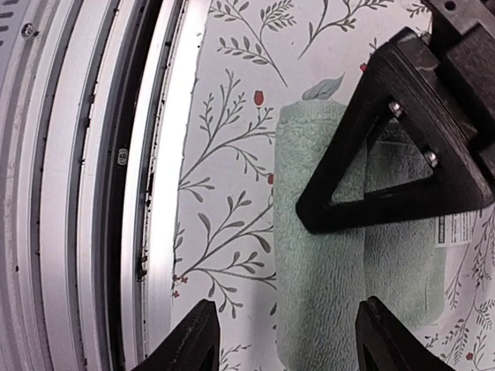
which way from the jaws is the towel at pixel (320, 276) in the image, right or left?
Answer:
right
I'm trying to figure out the layout here. Is the small white label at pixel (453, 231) on the left or the right of the towel at pixel (320, 276) in the photo?
Answer:
right
Along the gripper's pointing axis, does a displacement of 40 millimeters leave the fingertips short of the plane level with the small white label?
Answer:
Yes
